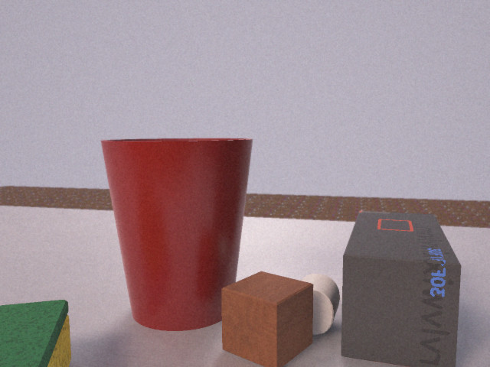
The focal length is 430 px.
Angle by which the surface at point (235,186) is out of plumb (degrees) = 7 degrees
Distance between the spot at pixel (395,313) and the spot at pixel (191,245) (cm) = 11 cm
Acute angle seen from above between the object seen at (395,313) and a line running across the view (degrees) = 72 degrees
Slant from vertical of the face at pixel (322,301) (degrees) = 0 degrees
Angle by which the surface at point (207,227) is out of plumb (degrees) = 7 degrees
